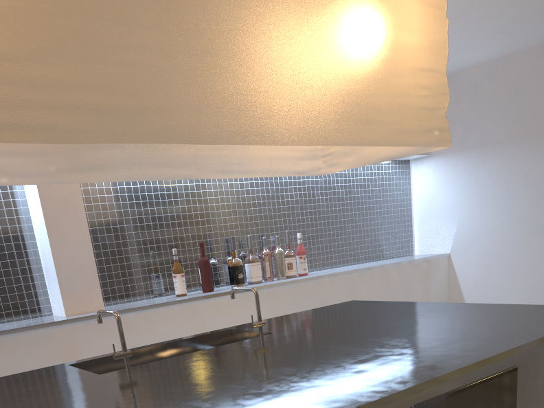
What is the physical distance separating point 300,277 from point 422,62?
1.18 m

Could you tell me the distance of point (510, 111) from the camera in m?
2.73

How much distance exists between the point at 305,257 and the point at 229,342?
3.37ft

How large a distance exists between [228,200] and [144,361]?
45.0 inches

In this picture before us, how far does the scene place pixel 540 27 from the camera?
2.43m

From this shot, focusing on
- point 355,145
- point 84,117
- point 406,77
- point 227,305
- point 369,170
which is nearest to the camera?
point 84,117

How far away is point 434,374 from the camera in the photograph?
817 mm

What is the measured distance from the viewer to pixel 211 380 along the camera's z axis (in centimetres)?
93

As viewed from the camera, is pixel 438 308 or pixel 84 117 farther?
pixel 438 308

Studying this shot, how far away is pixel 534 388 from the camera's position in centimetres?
128

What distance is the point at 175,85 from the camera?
99cm

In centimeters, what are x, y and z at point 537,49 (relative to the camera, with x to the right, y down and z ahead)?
(109, -59, 265)

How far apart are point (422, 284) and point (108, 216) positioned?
5.02 feet

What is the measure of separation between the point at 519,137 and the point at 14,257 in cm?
211

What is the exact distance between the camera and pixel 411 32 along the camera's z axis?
53.5 inches

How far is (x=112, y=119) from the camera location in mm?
921

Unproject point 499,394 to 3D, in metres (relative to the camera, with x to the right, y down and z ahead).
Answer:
(0.27, 0.22, 0.64)

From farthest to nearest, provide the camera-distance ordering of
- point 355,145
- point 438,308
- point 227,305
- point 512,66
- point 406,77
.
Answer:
point 512,66, point 227,305, point 438,308, point 406,77, point 355,145

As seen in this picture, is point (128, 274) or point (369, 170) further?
point (369, 170)

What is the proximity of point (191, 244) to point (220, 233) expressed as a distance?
0.14 meters

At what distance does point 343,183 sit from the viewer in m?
2.83

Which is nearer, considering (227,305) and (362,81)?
(362,81)

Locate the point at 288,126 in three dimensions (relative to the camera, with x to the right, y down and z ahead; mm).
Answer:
(30, -128, 1128)
